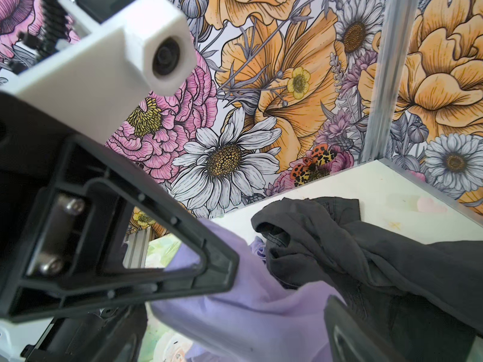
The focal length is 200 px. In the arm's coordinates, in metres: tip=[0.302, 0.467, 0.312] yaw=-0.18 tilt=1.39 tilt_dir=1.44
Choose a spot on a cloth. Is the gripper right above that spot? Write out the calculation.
Cloth: pixel (471, 277)
Going straight down, the gripper lands at: (232, 307)
Offset right in the picture ≈ 0.256 m
Offset up in the picture ≈ 0.091 m
Picture right, in the arm's axes = (cos(yaw), sin(yaw)) = (cos(-0.18), sin(-0.18)) = (0.984, -0.179)
Picture up, in the arm's axes = (-sin(yaw), cos(yaw)) = (0.179, 0.984)
Move = offset right * picture right + offset up * picture up = 0.256 * (0.984, -0.179) + 0.091 * (0.179, 0.984) = (0.268, 0.044) m
Target = tip + move = (0.302, 0.467) + (0.268, 0.044) = (0.570, 0.511) m
Length of the move = sqrt(0.268^2 + 0.044^2) = 0.272 m
Lined up (within 0.02 m)? 0.272 >= 0.02, so no
